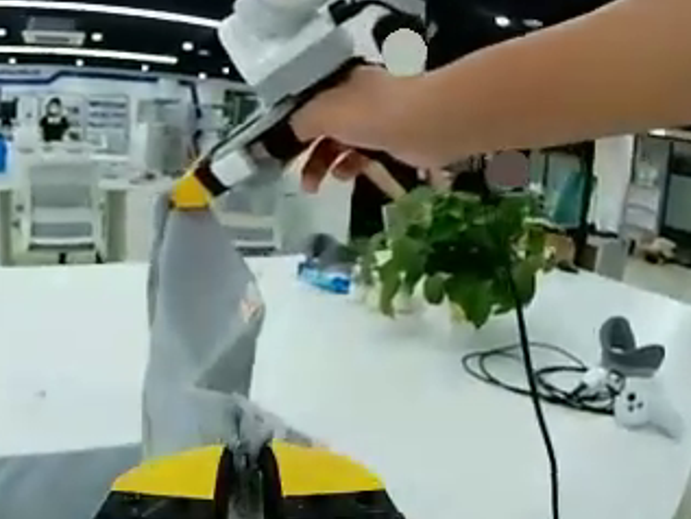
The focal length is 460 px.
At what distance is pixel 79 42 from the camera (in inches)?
198.40

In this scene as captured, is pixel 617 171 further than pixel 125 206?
Yes

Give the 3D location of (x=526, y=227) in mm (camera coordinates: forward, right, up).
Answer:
(864, 360, 58)

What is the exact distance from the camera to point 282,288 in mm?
1094

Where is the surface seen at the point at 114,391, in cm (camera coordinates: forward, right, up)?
(53.8, -29.8, -17.9)

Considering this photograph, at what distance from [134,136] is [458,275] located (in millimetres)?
3662

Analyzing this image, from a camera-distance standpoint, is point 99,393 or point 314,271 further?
point 314,271

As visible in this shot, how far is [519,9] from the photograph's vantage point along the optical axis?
4.000m

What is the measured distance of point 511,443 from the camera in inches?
22.27

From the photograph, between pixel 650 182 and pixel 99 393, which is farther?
pixel 650 182

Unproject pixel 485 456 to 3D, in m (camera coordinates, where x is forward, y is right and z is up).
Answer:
(0.534, 0.185, -0.248)

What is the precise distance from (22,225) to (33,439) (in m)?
2.361

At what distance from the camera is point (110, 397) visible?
52.1 cm

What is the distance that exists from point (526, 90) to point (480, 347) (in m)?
0.746

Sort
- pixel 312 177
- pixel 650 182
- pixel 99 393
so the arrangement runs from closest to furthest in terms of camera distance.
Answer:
pixel 312 177 < pixel 99 393 < pixel 650 182

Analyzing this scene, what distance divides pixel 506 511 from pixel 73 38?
675.4cm

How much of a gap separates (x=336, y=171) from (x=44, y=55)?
6730mm

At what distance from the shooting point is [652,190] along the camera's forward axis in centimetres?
569.4

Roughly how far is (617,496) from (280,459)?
22.04 inches

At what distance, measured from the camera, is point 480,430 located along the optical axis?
0.592m

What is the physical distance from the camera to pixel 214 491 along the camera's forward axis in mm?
83

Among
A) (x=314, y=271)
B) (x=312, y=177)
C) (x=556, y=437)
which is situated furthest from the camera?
(x=314, y=271)

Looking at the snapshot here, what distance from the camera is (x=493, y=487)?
0.472m
